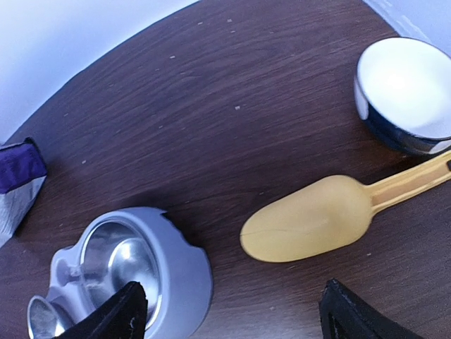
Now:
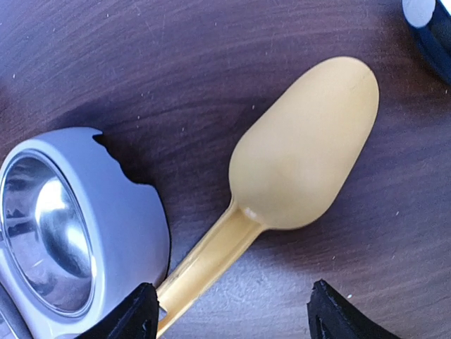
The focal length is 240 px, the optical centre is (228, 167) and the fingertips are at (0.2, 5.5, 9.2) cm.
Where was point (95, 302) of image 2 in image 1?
[158, 318]
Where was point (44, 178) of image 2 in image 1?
[121, 238]
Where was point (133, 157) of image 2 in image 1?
[184, 228]
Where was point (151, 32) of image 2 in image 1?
[193, 143]
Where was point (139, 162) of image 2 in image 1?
[188, 231]
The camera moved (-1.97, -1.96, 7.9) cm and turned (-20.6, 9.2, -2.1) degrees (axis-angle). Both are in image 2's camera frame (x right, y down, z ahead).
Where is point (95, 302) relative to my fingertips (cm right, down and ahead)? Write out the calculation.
Match in image 1: (158, 318)
Lens distortion: noticeable, but triangulation still works here
Corrected for the turn = (158, 318) rotated by (20.6, -9.2, 2.1) degrees = (123, 218)
Shift in y = 218 - 302 = -84 px
Pixels from centre = 218 - 167 = 51 px
Depth = (focal length · move down - pixels from centre · move ahead) / shift = (240 · (-1.96) - 51 · 7.9) / (-84) = (-470.4 - 402.9) / (-84) = -873.3 / (-84) = 10.4 cm
Right of the camera ≈ -7.4 cm
Down from the camera ≈ 7.5 cm
Offset = (right, down, depth) - fingertips = (-7.4, 7.5, 10.4) - (0.2, 5.5, 9.2) = (-7.6, 2.0, 1.2) cm
Between the fingers? no
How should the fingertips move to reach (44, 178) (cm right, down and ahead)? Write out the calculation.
Match in image 1: (121, 238)
Lens distortion: too large to triangulate
Depth by eye ≈ 14.1 cm
Right of the camera ≈ -13.7 cm
Down from the camera ≈ 0.8 cm
Offset = (right, down, depth) - fingertips = (-13.7, 0.8, 14.1) - (0.2, 5.5, 9.2) = (-13.9, -4.7, 4.9) cm
Between the fingers? no
